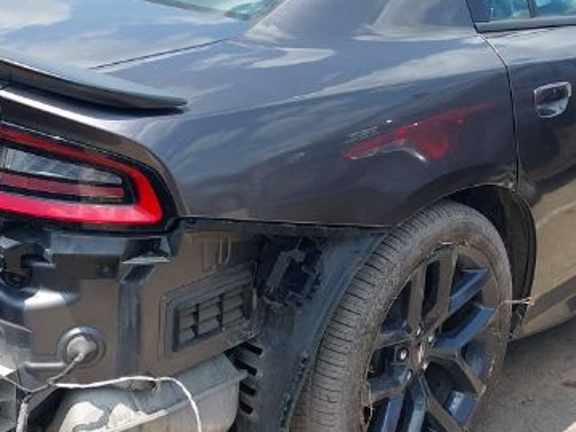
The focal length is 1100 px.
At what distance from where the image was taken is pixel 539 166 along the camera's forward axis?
2.95 m

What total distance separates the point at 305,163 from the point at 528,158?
0.82 meters

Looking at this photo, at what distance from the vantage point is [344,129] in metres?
2.41

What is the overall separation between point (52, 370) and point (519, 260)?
148 cm

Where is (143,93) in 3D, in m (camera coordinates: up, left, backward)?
(0.23, 0.28, -2.10)

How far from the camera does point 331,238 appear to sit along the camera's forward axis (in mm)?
2472

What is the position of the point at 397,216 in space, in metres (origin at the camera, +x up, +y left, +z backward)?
(0.00, -0.25, -2.52)

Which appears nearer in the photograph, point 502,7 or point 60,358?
point 60,358

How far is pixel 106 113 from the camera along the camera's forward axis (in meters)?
2.10

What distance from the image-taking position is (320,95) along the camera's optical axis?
94.5 inches

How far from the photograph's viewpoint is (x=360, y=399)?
104 inches

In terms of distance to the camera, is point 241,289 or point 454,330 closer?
point 241,289

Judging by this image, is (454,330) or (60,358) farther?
(454,330)

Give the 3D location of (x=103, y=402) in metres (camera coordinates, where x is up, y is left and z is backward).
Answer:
(-0.38, 0.38, -2.27)

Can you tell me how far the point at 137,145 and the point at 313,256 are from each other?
0.57 m

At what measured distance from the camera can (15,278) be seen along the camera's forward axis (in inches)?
85.7

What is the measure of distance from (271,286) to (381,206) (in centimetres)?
30

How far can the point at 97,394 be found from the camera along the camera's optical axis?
89.3 inches

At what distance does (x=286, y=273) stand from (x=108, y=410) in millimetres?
490

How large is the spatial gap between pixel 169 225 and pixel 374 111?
1.88 ft

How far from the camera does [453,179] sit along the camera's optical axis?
8.73 ft
